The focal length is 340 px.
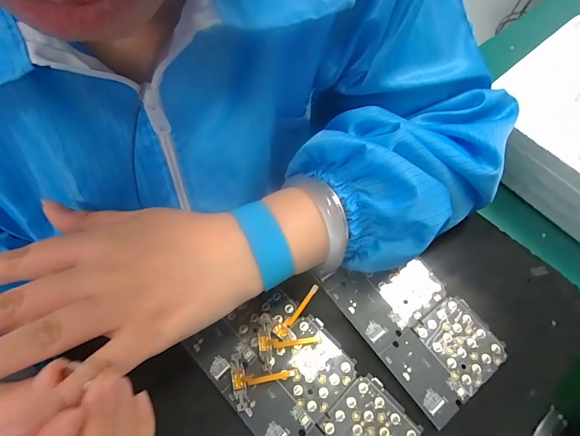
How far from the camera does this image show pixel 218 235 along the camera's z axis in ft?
0.624

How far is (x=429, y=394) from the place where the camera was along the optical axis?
0.754 feet

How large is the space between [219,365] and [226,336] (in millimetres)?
19

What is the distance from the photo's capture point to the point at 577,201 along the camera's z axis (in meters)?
0.315

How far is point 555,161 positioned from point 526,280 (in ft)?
0.374

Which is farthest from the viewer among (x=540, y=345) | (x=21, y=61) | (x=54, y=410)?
(x=540, y=345)

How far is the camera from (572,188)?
1.018ft

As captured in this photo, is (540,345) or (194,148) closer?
(194,148)

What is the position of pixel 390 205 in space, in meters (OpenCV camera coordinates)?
(0.061, -0.007, 0.207)

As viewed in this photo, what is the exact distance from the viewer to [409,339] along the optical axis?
0.247 m

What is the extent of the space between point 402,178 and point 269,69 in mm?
102

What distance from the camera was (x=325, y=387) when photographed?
0.233 m

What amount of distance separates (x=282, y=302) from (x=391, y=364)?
0.087m

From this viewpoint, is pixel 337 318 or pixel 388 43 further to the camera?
pixel 337 318

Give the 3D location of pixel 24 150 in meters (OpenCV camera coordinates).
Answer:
(-0.148, -0.037, 0.192)

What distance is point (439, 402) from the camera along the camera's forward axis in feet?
0.744

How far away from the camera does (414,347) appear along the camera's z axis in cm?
24.4

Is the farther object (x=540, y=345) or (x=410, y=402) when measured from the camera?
(x=540, y=345)

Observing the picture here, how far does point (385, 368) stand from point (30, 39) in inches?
10.64

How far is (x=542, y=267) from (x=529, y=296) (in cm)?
2.9

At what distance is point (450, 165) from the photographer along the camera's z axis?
8.96 inches

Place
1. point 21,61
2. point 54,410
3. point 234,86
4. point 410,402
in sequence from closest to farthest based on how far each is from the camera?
point 54,410
point 21,61
point 234,86
point 410,402

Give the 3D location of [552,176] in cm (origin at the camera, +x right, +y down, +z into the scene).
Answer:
(24.1, -3.8, 31.7)
